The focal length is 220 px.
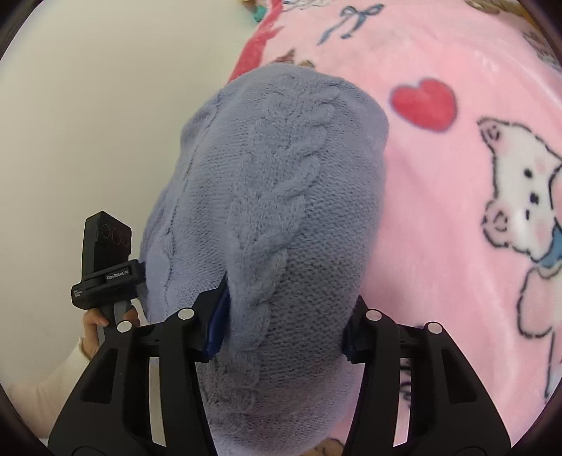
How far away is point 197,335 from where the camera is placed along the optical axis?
0.221 feet

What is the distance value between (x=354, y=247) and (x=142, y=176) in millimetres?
626

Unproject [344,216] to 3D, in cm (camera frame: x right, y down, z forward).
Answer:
(2.5, -0.2, 8.0)

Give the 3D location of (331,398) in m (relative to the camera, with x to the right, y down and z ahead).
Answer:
(0.026, 0.087, 0.078)

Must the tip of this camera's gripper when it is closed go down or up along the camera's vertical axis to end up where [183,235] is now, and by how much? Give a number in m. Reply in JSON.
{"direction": "up", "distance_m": 0.029}

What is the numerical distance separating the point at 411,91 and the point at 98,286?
0.373 meters

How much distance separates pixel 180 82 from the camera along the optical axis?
0.561 metres

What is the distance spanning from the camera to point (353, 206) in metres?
0.081

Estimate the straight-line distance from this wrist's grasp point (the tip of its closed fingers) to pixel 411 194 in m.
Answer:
0.124

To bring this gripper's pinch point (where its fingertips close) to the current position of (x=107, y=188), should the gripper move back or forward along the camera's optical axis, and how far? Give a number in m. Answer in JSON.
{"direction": "forward", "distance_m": 0.314}

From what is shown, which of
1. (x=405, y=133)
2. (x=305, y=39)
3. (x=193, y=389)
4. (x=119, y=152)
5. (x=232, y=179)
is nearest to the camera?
(x=193, y=389)

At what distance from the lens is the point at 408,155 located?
16.0cm

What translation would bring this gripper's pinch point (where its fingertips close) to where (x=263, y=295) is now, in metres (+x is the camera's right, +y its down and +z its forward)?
(-0.007, -0.009, -0.052)

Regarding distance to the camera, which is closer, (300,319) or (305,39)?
(300,319)

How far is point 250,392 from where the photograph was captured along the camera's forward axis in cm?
7.3

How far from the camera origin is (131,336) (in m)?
0.056

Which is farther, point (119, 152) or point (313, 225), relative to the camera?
point (119, 152)

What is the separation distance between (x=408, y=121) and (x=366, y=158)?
13.4 centimetres

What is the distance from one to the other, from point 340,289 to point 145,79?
755mm

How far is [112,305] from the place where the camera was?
15.9 centimetres

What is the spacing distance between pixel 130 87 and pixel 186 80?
0.204m

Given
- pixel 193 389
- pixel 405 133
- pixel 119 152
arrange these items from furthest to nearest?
1. pixel 119 152
2. pixel 405 133
3. pixel 193 389

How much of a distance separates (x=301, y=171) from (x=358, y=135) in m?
0.036

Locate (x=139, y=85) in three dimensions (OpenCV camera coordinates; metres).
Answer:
(-0.426, -0.422, 0.459)

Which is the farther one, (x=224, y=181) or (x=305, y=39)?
(x=305, y=39)

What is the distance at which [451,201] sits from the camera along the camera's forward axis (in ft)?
0.416

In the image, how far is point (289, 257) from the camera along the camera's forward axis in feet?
0.255
